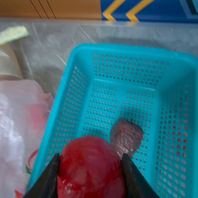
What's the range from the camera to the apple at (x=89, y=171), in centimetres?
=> 6.9 cm.
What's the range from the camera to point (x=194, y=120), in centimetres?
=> 19.4 cm.
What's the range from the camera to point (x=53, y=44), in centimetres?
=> 41.2 cm.
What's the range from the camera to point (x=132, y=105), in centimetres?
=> 31.4 cm.
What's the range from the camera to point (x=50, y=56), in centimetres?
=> 39.9 cm.
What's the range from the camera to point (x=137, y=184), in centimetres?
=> 6.6 cm.
